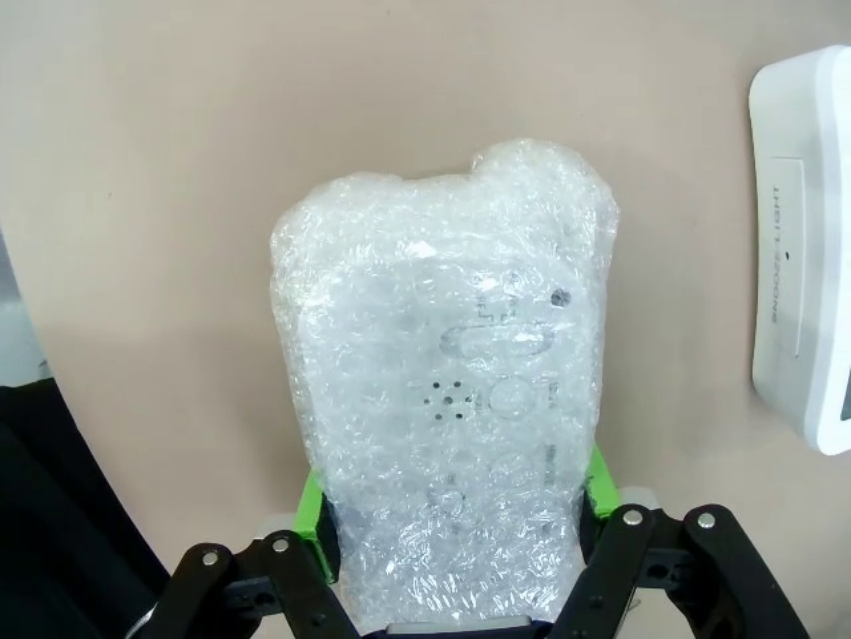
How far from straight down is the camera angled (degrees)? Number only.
18
